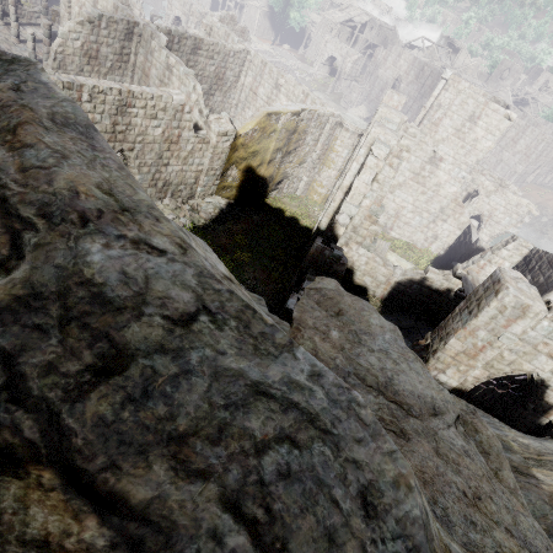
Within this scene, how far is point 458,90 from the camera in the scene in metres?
35.1

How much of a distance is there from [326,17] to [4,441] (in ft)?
313

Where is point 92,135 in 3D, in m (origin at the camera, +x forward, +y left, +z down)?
(2.02, 0.93, -0.70)

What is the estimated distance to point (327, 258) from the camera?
1739cm

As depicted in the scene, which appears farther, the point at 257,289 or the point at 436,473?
the point at 257,289

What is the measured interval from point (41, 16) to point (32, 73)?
45.5 meters

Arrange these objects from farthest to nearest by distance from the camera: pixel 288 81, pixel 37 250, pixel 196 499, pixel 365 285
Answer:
pixel 288 81, pixel 365 285, pixel 37 250, pixel 196 499

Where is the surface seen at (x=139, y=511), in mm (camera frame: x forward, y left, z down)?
(930, 351, 602)

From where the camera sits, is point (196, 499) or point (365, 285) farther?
point (365, 285)

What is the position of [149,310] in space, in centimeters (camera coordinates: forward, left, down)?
(141, 47, 13)

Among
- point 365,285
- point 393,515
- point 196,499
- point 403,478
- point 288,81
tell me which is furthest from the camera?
point 288,81

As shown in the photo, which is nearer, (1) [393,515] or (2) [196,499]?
(2) [196,499]

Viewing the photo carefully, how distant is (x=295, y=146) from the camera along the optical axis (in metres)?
27.8

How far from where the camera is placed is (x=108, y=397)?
3.80 feet

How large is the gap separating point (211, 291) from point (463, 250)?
29458 mm

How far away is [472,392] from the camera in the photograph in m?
18.2

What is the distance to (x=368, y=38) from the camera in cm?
8074

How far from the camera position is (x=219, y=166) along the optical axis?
942 inches

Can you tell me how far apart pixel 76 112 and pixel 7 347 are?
1.41m

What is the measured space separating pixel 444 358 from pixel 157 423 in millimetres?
12695

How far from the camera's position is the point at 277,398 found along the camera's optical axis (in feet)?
4.38

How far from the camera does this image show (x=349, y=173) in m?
20.4

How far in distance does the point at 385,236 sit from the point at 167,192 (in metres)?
16.7
